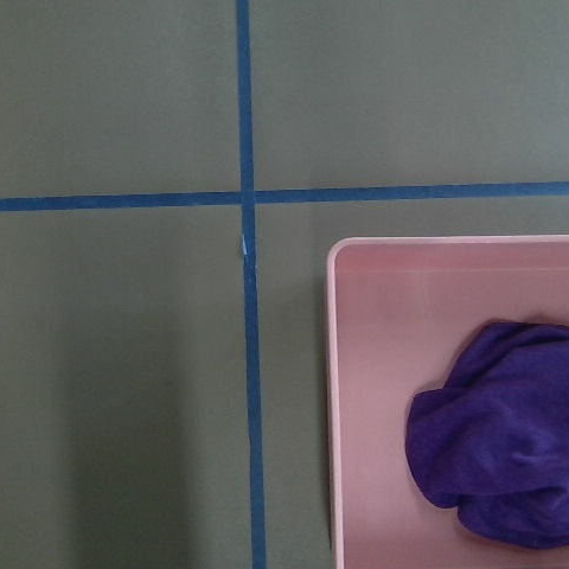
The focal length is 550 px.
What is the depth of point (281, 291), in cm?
41.9
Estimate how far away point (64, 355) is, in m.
0.414
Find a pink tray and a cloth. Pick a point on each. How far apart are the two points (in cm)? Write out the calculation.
Pink tray: at (410, 299), depth ≈ 41.9 cm
Cloth: at (531, 438), depth ≈ 35.9 cm
Offset in the image plane ≈ 11.0 cm
Depth offset = 41.9 - 35.9 = 6.0 cm
Total distance = √(offset in the image plane² + depth offset²) = √(11.0² + 6.0²) = 12.5 cm
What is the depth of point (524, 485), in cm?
34.2
